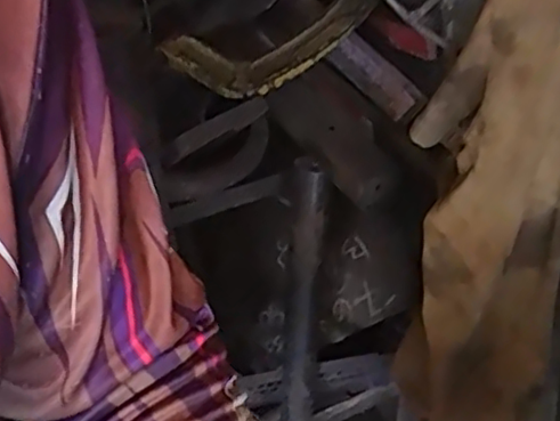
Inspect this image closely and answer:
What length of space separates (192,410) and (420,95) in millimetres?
508

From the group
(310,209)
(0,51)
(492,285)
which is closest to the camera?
(0,51)

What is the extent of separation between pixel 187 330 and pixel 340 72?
0.556m

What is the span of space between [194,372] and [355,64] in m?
0.558

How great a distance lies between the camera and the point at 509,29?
1.474ft

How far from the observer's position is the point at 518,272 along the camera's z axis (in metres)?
0.534

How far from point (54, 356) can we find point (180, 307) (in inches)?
2.32

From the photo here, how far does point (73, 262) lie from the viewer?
262mm

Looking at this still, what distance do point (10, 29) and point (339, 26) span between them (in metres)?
0.605

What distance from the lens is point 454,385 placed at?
59.7cm

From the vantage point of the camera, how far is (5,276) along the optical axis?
21.5 cm

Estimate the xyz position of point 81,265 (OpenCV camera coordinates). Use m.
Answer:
(-0.073, 0.020, 0.263)

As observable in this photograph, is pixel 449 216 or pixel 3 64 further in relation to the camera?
pixel 449 216

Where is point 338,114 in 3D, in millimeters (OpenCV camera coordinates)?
(61, -100, 751)

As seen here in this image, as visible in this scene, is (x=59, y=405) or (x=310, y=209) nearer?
(x=59, y=405)

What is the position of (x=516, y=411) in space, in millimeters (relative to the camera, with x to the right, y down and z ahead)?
(213, 181, 644)

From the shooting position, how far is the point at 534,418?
640 millimetres

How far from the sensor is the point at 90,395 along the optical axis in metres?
0.290

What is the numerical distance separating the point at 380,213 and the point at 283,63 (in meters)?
0.264

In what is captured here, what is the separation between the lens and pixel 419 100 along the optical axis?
732 mm

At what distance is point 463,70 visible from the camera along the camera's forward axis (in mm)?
481

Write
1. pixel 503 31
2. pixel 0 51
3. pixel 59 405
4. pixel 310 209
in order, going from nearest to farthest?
pixel 0 51 → pixel 59 405 → pixel 503 31 → pixel 310 209

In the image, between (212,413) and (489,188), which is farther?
(489,188)
